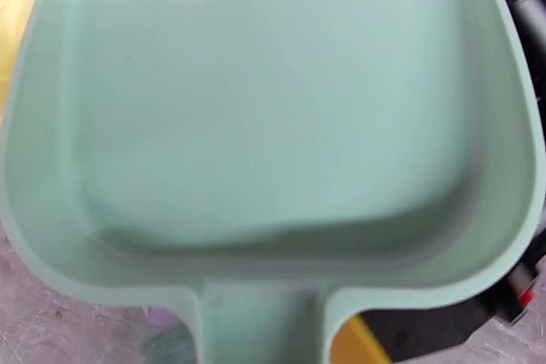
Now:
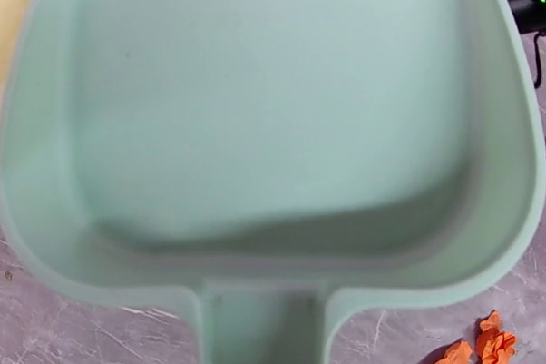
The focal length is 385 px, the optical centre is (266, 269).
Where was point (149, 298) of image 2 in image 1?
moved
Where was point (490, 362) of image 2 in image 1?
out of view
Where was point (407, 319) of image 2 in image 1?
out of view
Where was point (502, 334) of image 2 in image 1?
out of view
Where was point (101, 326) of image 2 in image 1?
out of view
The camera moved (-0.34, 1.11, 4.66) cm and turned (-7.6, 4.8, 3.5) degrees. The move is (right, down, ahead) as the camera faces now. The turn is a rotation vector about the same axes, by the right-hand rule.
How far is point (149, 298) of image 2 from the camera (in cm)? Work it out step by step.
Same point in image 1: it moved, so can't triangulate
Estimated depth ≈ 6.7 cm
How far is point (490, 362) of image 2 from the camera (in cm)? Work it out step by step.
Same point in image 1: out of view, so can't triangulate
Estimated depth ≈ 34.1 cm
